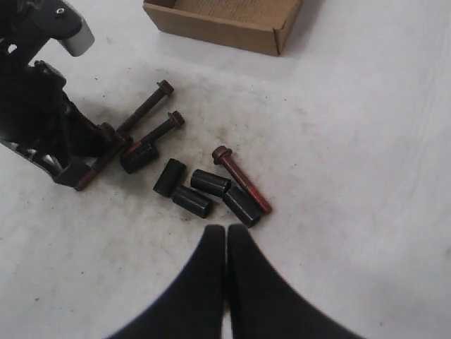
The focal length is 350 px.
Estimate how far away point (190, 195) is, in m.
0.306
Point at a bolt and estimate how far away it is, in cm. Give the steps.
Pixel: (242, 179)
Opposite edges: (215, 149), (263, 197)
Span in the image = sqrt((263 - 215)^2 + (197 - 149)^2) = 68 px
True span ≈ 6.1 cm
Distance from the camera = focal length * true span / span in the image = 350 * 6.1 / 68 = 31.4 cm
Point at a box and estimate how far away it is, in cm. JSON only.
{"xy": [233, 31], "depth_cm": 34.4}
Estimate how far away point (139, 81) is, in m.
0.385
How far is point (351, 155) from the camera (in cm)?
30.1
